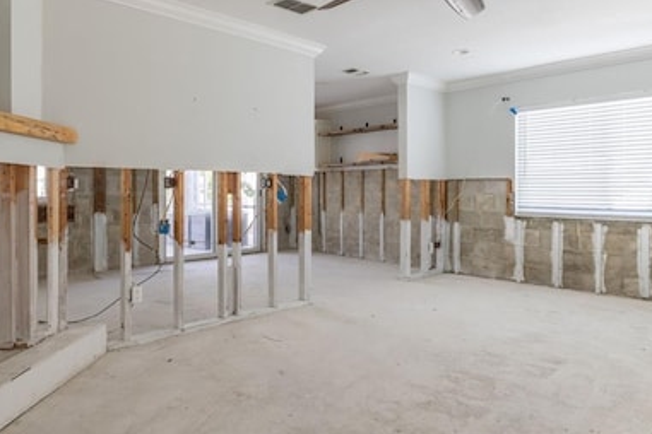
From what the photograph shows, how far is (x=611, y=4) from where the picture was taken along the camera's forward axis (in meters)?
3.61

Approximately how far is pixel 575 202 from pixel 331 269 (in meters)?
3.39

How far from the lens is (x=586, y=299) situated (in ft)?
16.3

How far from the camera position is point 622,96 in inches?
195

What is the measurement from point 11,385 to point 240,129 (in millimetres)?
2548

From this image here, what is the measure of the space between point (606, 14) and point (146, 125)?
13.0ft

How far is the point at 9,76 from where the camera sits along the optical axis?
2622 millimetres

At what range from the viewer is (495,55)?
501 centimetres

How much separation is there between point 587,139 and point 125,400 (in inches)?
211

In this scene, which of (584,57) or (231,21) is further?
(584,57)

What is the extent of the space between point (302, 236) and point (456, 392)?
233 cm

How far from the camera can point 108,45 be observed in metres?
3.19

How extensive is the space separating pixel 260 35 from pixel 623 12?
3.13 m

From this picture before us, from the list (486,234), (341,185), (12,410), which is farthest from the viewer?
(341,185)

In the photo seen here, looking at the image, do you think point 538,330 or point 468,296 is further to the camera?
point 468,296

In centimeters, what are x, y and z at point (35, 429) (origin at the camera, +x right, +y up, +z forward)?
(-140, -102, 217)

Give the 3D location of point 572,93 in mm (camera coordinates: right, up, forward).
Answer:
(2912, 1481, 5334)

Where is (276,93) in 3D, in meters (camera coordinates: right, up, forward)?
(-0.49, 1.21, 4.29)

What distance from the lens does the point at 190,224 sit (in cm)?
847

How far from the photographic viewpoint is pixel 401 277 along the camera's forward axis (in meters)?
6.10

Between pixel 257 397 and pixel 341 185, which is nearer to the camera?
pixel 257 397

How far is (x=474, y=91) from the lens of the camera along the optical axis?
20.3 feet

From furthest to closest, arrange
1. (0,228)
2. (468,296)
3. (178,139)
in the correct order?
(468,296) > (178,139) > (0,228)
